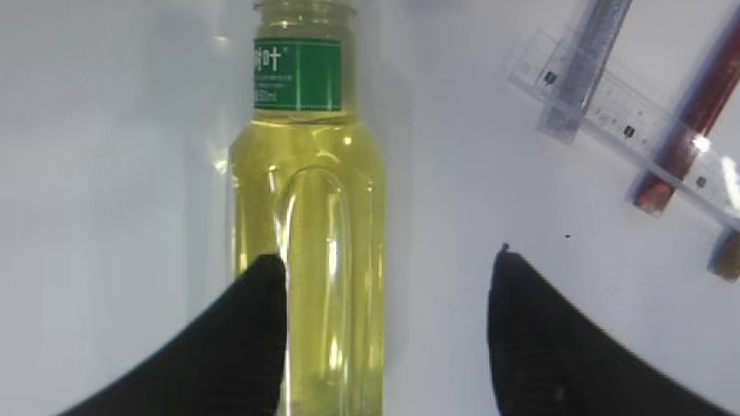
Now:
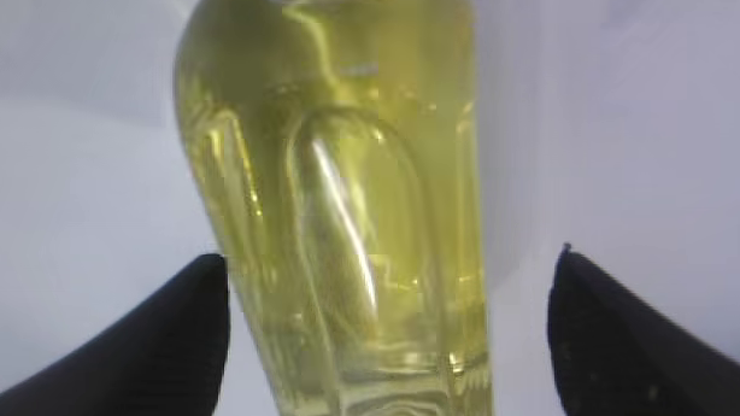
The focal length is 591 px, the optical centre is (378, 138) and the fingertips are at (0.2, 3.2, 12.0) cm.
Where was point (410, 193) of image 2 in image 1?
[346, 234]
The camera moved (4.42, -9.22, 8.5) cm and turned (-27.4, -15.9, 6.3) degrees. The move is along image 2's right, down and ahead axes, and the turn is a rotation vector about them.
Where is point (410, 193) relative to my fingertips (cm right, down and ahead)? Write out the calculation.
Same point in image 1: (346, 234)
Lens distortion: small
Corrected for the turn = (346, 234) rotated by (27.4, 15.9, -6.3) degrees = (512, -65)
Parallax in y = -65 − 193 = -258 px
Pixels from centre = -65 − 138 = -203 px
Depth = (focal length × move down − pixels from centre × move ahead) / parallax = (591 × (-9.22) − (-203) × 8.5) / (-258) = (-5449.02 − (-1725.5)) / (-258) = -3723.52 / (-258) = 14.4 cm
Right of the camera = (x − centre x) × depth / focal length = (410 − 378) × 14.4 / 591 = 0.8 cm
Down from the camera = (y − centre y) × depth / focal length = (193 − 138) × 14.4 / 591 = 1.3 cm
From the fingertips = (right, down, depth) − fingertips = (0.8, 1.3, 14.4) − (0.2, 3.2, 12.0) = (0.6, -1.9, 2.4) cm
Between the fingers? no
